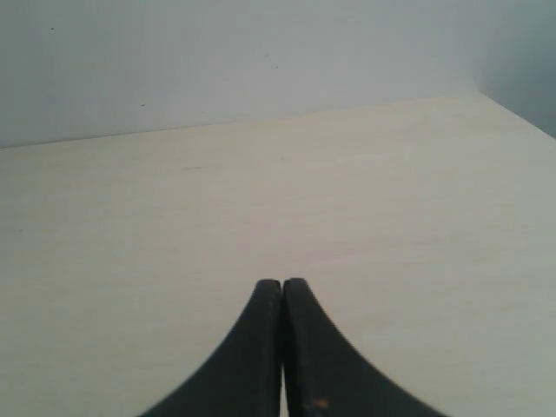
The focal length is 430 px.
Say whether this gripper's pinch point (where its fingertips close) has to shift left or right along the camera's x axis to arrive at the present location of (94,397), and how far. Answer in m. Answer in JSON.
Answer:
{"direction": "left", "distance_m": 0.130}

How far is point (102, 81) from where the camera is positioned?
0.634 meters

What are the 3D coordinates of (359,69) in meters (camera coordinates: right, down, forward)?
(0.127, -0.188, 0.661)

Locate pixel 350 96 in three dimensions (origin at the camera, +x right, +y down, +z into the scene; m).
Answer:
(0.118, -0.151, 0.688)

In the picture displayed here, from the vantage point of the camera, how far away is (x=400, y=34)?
2.084 ft

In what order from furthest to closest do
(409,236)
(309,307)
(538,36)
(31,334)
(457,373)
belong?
(538,36), (409,236), (31,334), (457,373), (309,307)

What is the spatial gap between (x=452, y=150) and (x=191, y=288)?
38.6cm

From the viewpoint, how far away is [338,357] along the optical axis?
0.255 feet

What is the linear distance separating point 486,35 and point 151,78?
1.651 feet

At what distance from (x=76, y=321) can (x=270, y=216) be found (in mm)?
210

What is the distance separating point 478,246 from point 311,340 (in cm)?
37.6

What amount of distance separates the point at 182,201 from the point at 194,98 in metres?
0.226

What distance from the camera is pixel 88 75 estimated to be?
62.6cm

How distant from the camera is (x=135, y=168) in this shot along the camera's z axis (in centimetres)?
57.8

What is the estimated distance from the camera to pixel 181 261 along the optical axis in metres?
0.417

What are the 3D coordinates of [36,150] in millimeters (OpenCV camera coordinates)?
(-352, -59, 635)

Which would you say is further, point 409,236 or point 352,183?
point 352,183

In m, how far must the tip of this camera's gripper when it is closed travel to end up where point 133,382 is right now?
0.243

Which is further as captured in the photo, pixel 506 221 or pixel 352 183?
pixel 352 183

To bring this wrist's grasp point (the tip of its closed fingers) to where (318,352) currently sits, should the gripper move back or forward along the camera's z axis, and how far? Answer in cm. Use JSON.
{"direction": "back", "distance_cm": 4.1}

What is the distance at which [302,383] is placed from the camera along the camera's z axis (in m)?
0.070

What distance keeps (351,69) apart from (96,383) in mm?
536

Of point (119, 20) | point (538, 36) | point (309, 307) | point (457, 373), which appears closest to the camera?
point (309, 307)

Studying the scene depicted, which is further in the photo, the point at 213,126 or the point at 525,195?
the point at 213,126

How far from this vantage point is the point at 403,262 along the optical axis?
397 mm

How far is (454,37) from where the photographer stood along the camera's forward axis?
645 millimetres

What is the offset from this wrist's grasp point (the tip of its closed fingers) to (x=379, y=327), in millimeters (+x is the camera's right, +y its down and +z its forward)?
(79, 73, 218)
